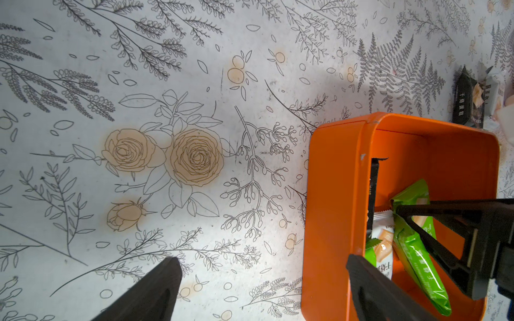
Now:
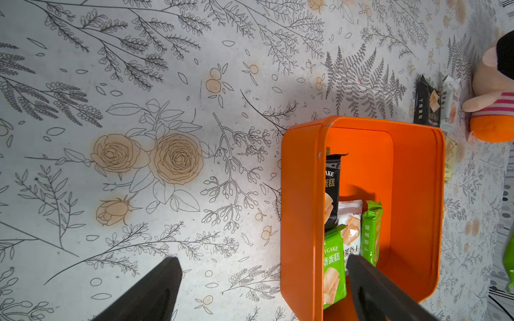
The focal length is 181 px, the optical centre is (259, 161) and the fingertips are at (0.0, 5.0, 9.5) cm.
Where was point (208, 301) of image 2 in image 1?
[227, 317]
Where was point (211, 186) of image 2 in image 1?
[232, 188]
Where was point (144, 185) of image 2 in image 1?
[159, 186]
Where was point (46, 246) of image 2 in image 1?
[52, 253]
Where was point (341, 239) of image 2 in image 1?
[374, 255]
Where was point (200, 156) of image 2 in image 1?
[220, 155]
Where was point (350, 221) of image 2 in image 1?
[382, 235]
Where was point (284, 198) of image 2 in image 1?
[310, 203]
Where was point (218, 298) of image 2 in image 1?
[238, 313]
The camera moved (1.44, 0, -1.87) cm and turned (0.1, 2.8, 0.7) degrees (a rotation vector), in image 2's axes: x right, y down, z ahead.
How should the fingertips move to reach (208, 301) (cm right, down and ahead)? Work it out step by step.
In image 1: (227, 317)
Lens distortion: small
Without the rotation = (227, 317) rotated by (-0.1, -2.8, -0.7) degrees = (220, 320)
Shift in y = 320 - 301 = 19 px
Pixels from centre = 320 - 161 = 159 px
Depth = (focal length * move down - pixels from centre * move ahead) / shift = (181 * 0 - 159 * (-1.87)) / 19 = (0 - (-297.33)) / 19 = 297.33 / 19 = 15.6 cm
Right of the camera ≈ -4.4 cm
Down from the camera ≈ 11.4 cm
From the fingertips = (right, down, depth) - fingertips = (-4.4, 11.4, 15.6) - (0.0, 5.0, 9.5) = (-4.4, 6.4, 6.1) cm
If I closed now, would that point be between the fingertips? no
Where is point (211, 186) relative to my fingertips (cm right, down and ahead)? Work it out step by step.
In image 1: (232, 188)
Lens distortion: small
Without the rotation = (232, 188) rotated by (-0.1, -2.8, -0.7) degrees = (223, 189)
Shift in x = 223 - 211 = 12 px
Pixels from centre = 223 - 259 = -36 px
Depth = (focal length * move right - pixels from centre * move ahead) / shift = (181 * 1.44 - (-36) * (-1.87)) / 12 = (260.64 - 67.32) / 12 = 193.32 / 12 = 16.1 cm
Right of the camera = (x - centre x) * depth / focal length = (211 - 259) * 16.1 / 181 = -4.3 cm
Down from the camera = (y - centre y) * depth / focal length = (186 - 161) * 16.1 / 181 = 2.2 cm
From the fingertips = (right, down, depth) - fingertips = (-4.3, 2.2, 16.1) - (0.0, 5.0, 9.5) = (-4.3, -2.8, 6.6) cm
If I closed now, would that point be between the fingertips? no
